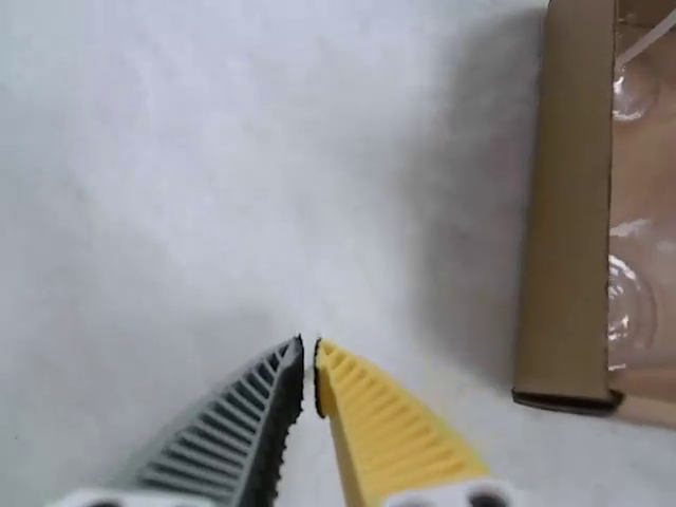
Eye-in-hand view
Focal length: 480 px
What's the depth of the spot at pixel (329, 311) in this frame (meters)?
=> The spot at pixel (329, 311) appears at a camera distance of 0.160 m.
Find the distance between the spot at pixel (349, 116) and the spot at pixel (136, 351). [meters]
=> The actual distance between the spot at pixel (349, 116) and the spot at pixel (136, 351) is close to 0.110 m.
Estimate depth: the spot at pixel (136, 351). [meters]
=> The image puts the spot at pixel (136, 351) at a depth of 0.153 m.
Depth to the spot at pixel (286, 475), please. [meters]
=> Along the camera's viewing axis, the spot at pixel (286, 475) is 0.145 m out.
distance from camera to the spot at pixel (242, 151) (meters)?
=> The camera sees the spot at pixel (242, 151) at a depth of 0.172 m.
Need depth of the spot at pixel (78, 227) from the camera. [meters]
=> The camera is separated from the spot at pixel (78, 227) by 0.161 m.
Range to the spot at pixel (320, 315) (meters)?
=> The estimated depth of the spot at pixel (320, 315) from the camera is 0.159 m.
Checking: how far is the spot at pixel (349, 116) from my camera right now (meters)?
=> Looking through the camera, the spot at pixel (349, 116) is about 0.179 m away.
